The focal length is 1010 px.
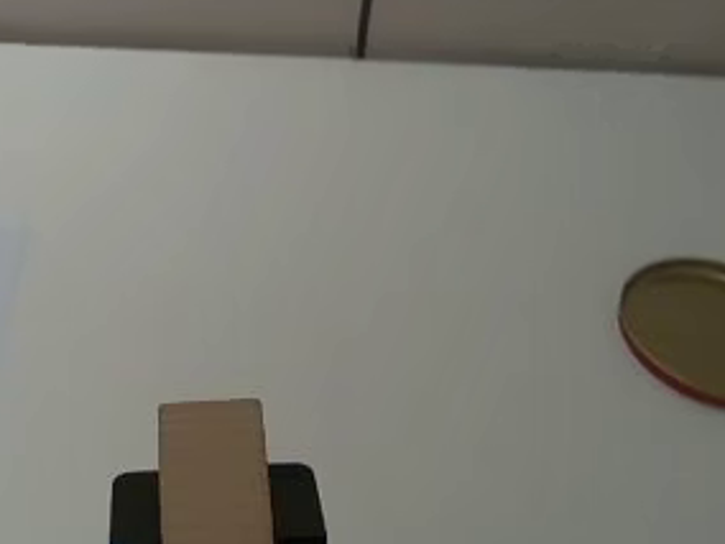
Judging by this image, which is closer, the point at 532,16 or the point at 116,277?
the point at 116,277

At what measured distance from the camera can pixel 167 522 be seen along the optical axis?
0.506 feet

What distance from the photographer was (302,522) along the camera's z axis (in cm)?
16.1

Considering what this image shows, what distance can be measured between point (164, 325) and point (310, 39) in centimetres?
18.6

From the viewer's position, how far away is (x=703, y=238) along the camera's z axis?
40.9cm

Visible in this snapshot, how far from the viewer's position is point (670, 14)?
478 millimetres

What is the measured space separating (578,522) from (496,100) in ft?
0.679

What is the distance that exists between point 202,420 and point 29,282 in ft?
0.644

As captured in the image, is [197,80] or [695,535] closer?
[695,535]

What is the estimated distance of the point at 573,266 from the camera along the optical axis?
388mm

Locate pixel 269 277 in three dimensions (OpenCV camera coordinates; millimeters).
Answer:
(-34, 2, 360)

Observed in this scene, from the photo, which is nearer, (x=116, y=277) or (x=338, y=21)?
(x=116, y=277)

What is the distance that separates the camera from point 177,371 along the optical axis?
324 millimetres

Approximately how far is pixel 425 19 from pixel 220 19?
0.305ft

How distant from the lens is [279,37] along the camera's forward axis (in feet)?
1.522

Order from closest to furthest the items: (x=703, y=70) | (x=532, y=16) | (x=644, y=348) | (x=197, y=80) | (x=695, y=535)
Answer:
1. (x=695, y=535)
2. (x=644, y=348)
3. (x=197, y=80)
4. (x=532, y=16)
5. (x=703, y=70)

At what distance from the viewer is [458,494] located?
0.310m

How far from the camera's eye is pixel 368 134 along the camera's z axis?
42.5cm

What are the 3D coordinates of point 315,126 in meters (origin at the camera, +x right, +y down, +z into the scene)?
(-0.021, -0.061, 0.424)

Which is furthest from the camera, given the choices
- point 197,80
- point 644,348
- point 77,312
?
point 197,80

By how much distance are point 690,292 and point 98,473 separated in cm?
21.8

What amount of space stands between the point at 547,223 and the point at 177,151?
0.147 metres

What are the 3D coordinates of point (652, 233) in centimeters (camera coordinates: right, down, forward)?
(10.8, -1.5, 40.7)
